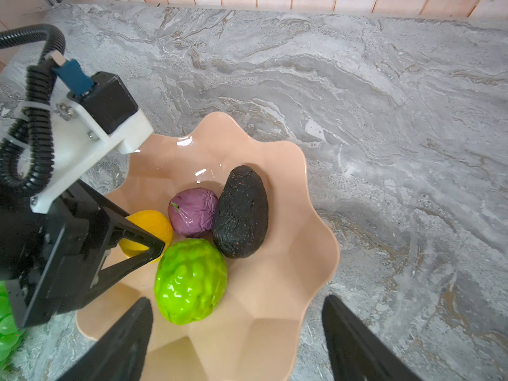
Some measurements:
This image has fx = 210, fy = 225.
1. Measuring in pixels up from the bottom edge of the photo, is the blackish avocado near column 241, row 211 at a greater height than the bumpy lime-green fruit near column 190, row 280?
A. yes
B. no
A
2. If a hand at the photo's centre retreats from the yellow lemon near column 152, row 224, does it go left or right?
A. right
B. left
A
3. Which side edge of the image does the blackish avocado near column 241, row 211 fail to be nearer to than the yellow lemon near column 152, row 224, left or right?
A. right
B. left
B
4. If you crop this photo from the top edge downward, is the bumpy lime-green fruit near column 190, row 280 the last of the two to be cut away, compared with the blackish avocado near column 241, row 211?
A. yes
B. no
A
